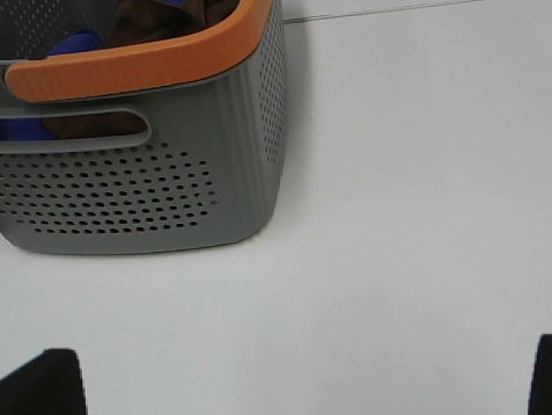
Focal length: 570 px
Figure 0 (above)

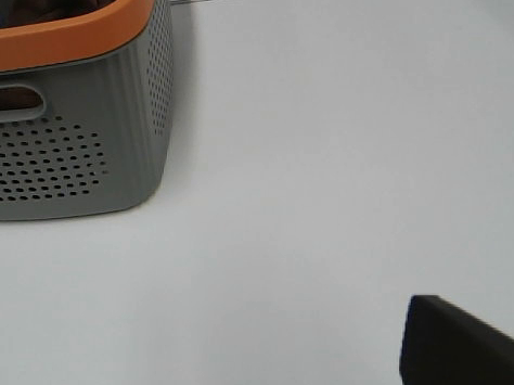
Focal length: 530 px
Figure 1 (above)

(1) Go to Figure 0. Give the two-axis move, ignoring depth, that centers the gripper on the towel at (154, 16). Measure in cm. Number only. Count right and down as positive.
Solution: [-12, -7]
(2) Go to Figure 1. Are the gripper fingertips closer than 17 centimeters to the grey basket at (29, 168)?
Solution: No
